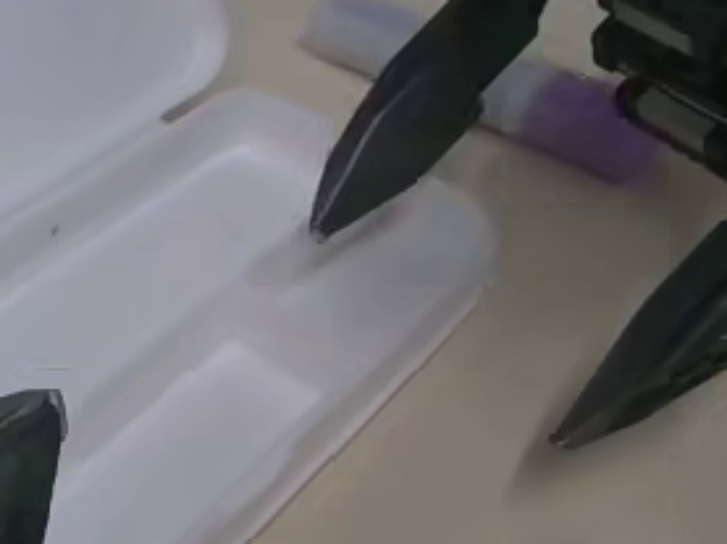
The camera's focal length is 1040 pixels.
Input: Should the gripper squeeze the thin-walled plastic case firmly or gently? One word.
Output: Gently
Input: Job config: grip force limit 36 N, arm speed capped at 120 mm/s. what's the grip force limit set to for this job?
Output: 36 N
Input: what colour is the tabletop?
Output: Beige or light tan
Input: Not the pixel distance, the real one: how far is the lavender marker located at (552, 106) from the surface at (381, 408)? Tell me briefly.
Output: roughly 115 millimeters
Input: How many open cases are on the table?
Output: There is one open case.
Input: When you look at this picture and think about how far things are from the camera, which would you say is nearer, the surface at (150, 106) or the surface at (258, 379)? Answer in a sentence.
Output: The surface at (258, 379) is closest.
